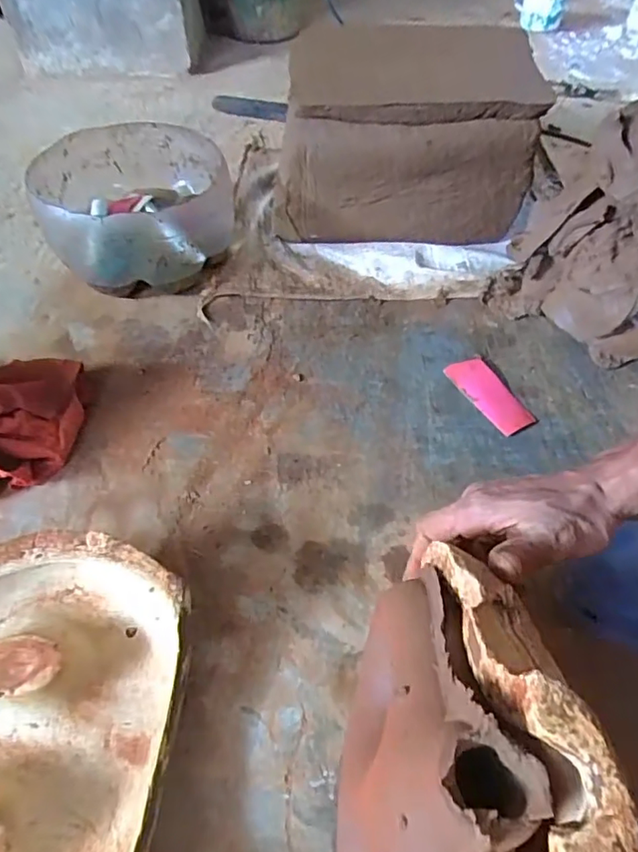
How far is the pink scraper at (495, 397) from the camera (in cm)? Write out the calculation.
Edge pixels: (458, 362), (521, 430)
Real size ≈ 10.5 cm
Size in pixels = sqrt((521 - 458)^2 + (430 - 362)^2) = 93 px
Focal length ≈ 530 px
Depth = focal length * real size / size in pixels = 530 * 10.5 / 93 = 59.8 cm
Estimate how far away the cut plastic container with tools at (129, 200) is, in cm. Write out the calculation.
Edge pixels: (26, 193), (234, 194)
Real size ≈ 27.7 cm
Size in pixels = sqrt((234 - 26)^2 + (194 - 193)^2) = 208 px
Depth = focal length * real size / size in pixels = 530 * 27.7 / 208 = 70.6 cm
